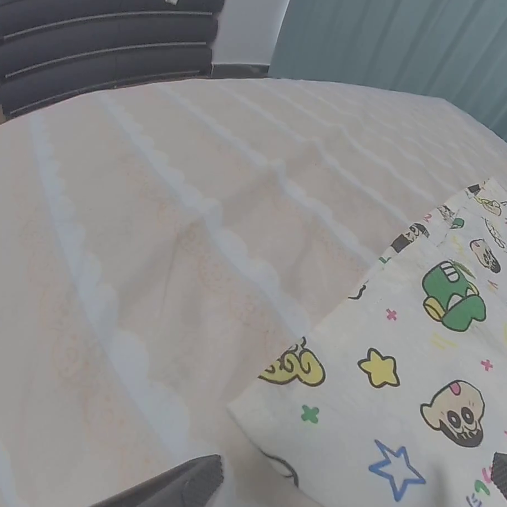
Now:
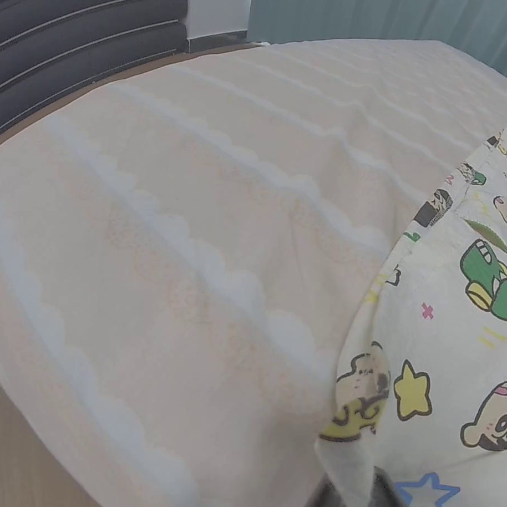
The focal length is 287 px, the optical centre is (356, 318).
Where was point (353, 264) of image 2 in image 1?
[227, 296]
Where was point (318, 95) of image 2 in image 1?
[280, 128]
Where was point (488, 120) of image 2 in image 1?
[466, 174]
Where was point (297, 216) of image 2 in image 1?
[190, 240]
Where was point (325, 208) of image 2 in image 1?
[224, 235]
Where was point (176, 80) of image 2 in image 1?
[152, 98]
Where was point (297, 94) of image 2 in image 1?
[258, 125]
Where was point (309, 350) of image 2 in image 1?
[140, 379]
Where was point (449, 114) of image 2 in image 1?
[421, 163]
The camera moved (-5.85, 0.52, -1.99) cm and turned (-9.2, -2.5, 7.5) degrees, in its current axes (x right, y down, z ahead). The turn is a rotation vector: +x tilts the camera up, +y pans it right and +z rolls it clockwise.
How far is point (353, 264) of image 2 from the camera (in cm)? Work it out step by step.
Same point in image 1: (227, 296)
Lens distortion: too large to triangulate
Estimated depth ≈ 15.5 cm
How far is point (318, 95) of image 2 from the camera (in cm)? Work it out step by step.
Same point in image 1: (280, 128)
Lens distortion: too large to triangulate
Estimated depth ≈ 25.9 cm
